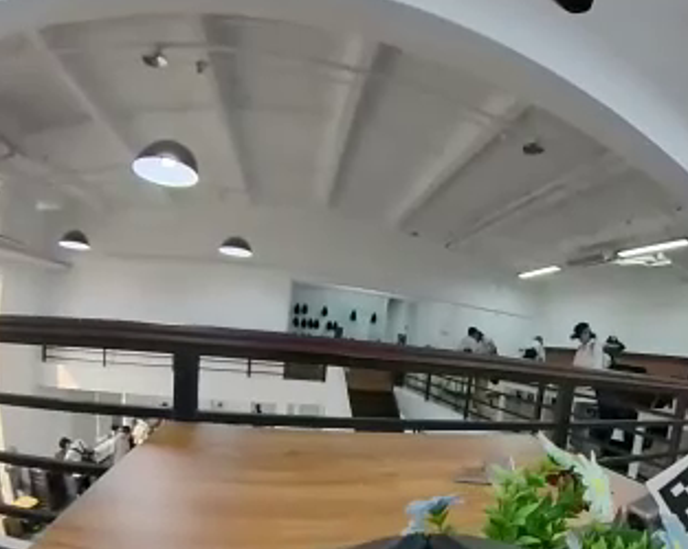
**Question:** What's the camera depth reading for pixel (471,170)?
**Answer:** About 14.4 feet

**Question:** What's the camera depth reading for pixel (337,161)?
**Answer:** About 16.8 feet

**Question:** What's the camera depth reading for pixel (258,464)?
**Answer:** About 1.7 feet

